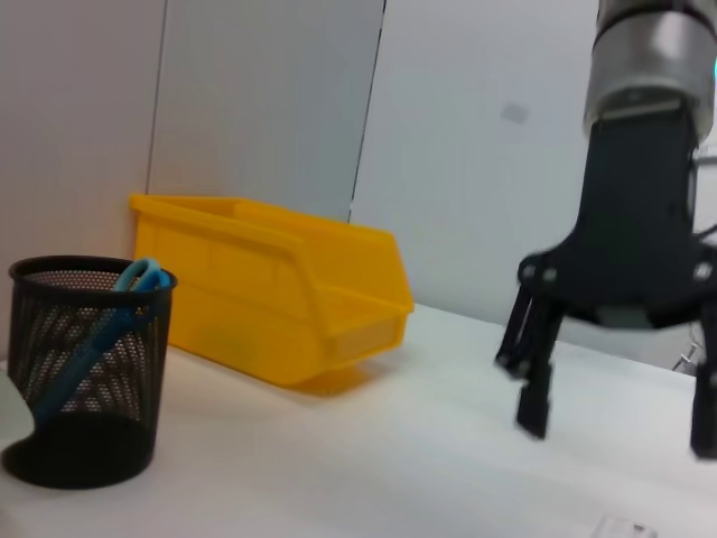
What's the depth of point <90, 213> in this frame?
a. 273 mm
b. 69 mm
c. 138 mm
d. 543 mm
d
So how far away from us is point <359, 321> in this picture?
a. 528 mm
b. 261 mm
a
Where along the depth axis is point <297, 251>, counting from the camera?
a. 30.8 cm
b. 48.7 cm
b
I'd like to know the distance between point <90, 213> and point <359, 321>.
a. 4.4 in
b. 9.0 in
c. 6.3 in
b
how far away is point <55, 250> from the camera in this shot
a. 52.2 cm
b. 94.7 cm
a
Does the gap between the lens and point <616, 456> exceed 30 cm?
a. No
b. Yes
b
